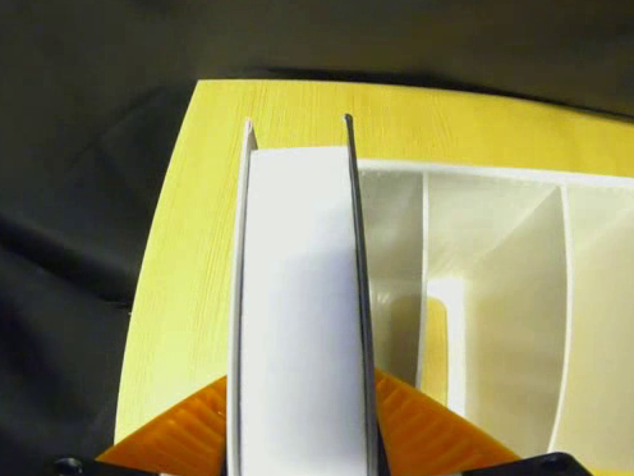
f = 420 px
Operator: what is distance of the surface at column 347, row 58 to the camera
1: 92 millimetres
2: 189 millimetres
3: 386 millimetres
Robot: 3: 386 millimetres
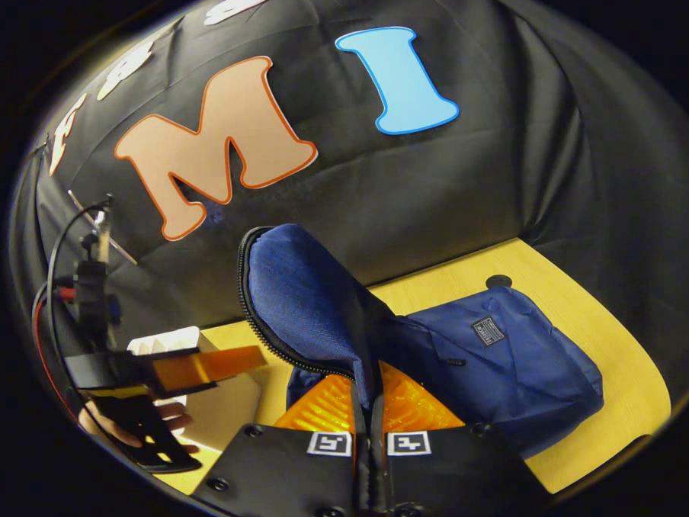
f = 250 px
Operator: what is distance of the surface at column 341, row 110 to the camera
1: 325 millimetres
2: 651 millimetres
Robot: 1: 325 millimetres
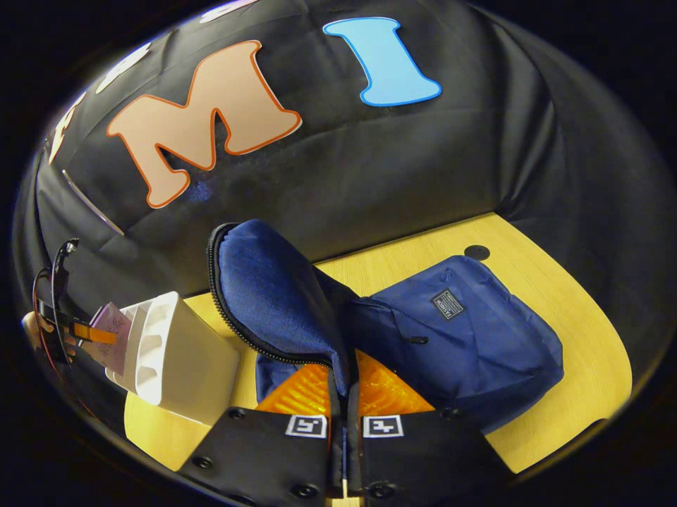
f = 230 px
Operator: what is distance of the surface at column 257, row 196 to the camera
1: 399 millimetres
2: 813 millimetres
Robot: 1: 399 millimetres
